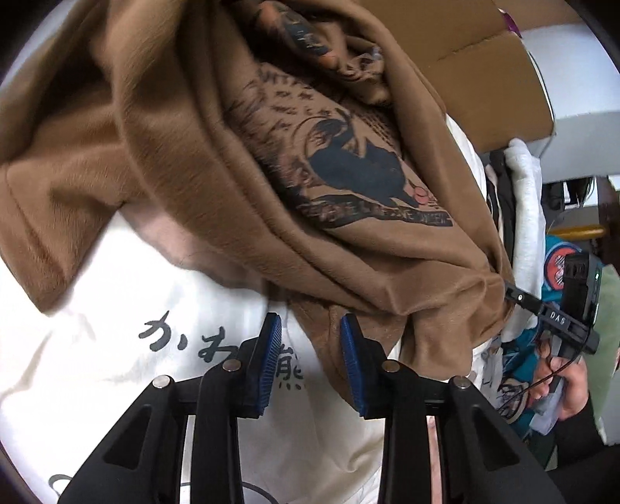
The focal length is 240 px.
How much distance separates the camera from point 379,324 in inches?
5.87

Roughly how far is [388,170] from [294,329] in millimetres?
109

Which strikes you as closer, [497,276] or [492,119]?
[497,276]

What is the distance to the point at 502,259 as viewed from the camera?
0.210 metres

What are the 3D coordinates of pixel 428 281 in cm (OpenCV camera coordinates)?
(6.9, 1.2, 12.7)

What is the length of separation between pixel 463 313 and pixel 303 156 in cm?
14.1

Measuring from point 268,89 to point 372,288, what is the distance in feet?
0.380

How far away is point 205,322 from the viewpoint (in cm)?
10.2

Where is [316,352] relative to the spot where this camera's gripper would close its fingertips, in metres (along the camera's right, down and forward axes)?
(0.004, 0.019, 0.001)

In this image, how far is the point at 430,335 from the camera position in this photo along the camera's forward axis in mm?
142

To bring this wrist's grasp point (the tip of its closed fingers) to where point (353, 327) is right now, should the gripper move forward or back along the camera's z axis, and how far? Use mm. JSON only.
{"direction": "back", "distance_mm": 24}

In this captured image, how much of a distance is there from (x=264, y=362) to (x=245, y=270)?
49 mm

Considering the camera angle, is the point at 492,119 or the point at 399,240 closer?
the point at 399,240

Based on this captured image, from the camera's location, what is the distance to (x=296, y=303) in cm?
12.2

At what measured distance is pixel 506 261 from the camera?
0.215 metres

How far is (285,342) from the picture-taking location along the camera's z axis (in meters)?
0.121

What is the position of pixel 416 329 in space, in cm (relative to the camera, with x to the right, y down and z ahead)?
(7.4, 4.8, 15.0)

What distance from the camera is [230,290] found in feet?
0.361

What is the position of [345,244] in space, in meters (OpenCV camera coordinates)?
(0.017, -0.008, 0.117)

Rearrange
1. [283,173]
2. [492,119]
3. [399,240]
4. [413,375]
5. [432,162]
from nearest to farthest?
[413,375], [283,173], [399,240], [432,162], [492,119]

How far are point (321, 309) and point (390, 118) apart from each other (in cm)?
16.1

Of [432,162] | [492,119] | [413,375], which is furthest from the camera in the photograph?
[492,119]

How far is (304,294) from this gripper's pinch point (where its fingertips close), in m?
0.018

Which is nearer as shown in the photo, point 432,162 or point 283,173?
point 283,173

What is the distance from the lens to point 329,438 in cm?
12.9

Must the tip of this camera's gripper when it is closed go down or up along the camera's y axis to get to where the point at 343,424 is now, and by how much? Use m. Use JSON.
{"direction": "down", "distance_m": 0.080}

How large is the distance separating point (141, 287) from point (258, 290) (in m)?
0.058
